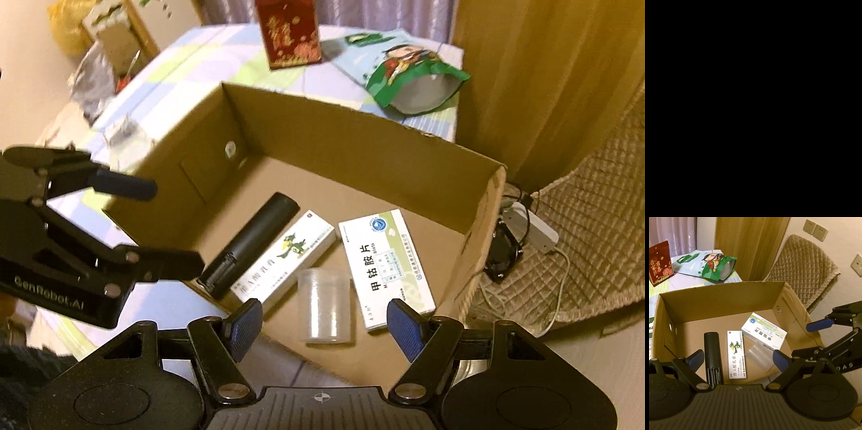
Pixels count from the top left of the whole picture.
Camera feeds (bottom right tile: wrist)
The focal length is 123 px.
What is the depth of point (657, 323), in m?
0.196
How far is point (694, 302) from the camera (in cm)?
28.5
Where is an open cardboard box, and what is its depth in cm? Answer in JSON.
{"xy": [715, 298], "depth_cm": 29.7}
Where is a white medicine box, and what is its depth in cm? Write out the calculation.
Position in the image: (764, 331)
Edge pixels: (745, 321), (782, 343)
Size in the image = sqrt((782 - 745)^2 + (343 - 321)^2) = 43 px
Physical size: about 12.0 cm
Distance = focal length * physical size / size in the image = 123 * 12.0 / 43 = 34.3 cm
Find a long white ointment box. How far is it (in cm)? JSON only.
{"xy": [736, 354], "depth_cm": 28.3}
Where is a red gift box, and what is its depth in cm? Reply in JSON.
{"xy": [658, 265], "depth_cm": 34.7}
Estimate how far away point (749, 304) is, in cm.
35.4
